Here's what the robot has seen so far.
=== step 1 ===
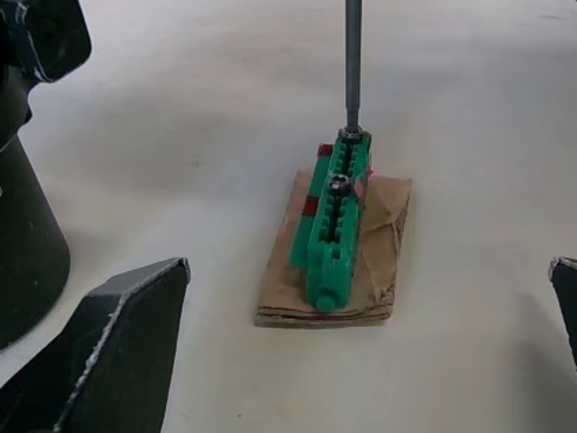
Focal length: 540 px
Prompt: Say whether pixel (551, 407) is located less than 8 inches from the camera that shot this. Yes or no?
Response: yes

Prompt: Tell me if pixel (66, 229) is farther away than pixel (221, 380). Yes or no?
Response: yes

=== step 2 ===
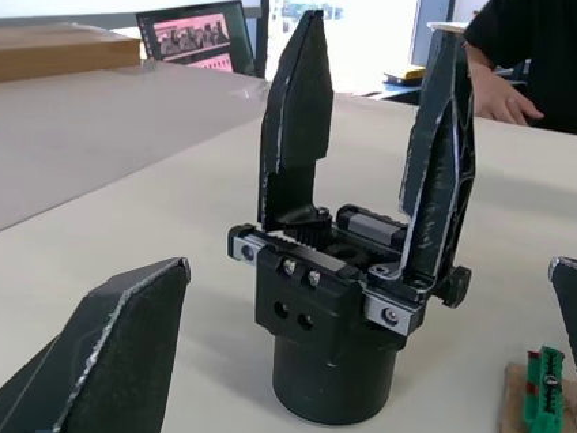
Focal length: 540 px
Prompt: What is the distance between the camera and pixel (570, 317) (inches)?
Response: 3.6 inches

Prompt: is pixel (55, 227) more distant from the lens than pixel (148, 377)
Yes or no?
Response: yes

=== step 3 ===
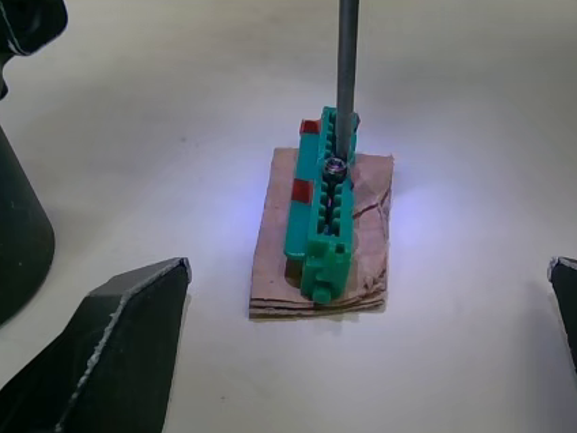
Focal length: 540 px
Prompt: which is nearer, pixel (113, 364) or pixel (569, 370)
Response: pixel (113, 364)

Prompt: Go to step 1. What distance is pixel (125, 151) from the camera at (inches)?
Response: 6.2 inches

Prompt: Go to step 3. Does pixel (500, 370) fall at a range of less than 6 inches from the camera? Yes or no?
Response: yes

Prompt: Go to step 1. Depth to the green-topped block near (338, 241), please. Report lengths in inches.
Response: 4.2 inches

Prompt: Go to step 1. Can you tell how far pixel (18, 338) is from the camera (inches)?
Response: 4.3 inches

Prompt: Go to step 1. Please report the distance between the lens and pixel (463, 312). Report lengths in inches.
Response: 4.3 inches

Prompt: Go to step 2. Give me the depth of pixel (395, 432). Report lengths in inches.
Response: 7.6 inches

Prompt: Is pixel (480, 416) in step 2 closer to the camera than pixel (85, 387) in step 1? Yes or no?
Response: no

